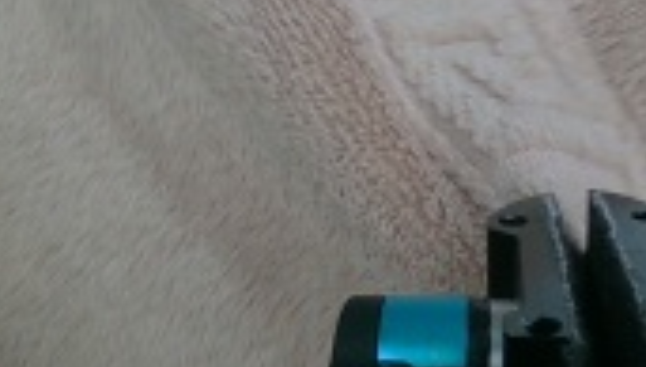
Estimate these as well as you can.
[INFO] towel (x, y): <69, 160>
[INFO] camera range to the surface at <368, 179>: 15.7 cm
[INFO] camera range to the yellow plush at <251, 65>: No yellow plush visible
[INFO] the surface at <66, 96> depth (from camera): 19.0 cm
